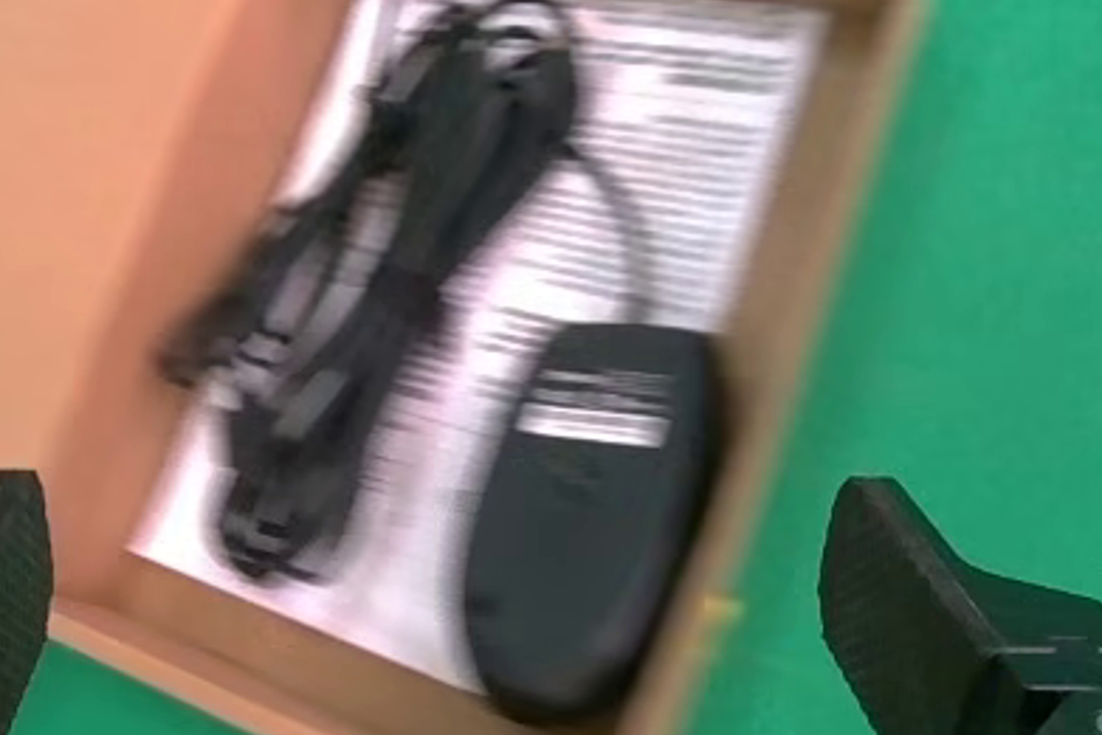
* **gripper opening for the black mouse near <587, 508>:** 0.052 m.
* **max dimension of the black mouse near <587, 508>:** 0.099 m.
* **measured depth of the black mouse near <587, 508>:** 0.291 m.
